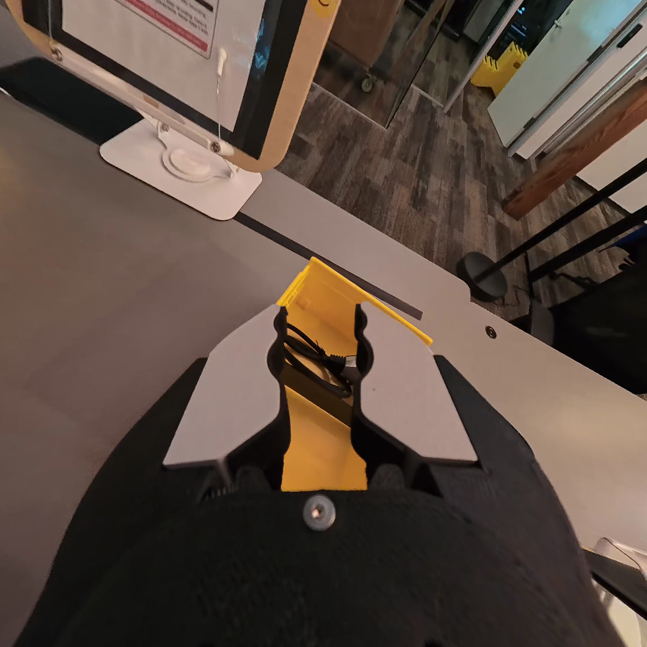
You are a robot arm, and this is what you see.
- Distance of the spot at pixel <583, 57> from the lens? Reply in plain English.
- It's roughly 2.653 meters from the lens.
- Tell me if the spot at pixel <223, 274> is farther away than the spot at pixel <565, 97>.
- no
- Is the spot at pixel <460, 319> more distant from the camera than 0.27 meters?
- yes
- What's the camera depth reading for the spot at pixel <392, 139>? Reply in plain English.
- Roughly 2.373 meters.
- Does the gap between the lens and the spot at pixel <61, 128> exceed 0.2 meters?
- yes
